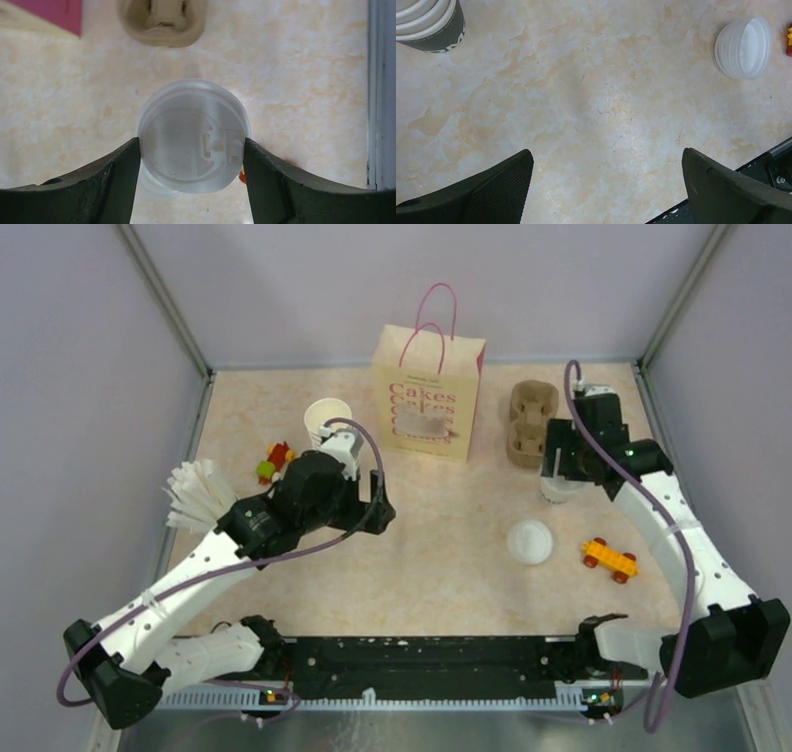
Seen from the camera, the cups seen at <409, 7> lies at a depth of 0.18 m.
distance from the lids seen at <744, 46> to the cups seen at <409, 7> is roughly 0.41 m
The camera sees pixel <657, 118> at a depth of 0.38 m.
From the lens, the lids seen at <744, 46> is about 0.38 m away.
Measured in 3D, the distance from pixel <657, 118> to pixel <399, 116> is 0.32 m.
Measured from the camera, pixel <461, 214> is 0.08 m away.
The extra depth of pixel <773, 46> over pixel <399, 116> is 0.14 m.
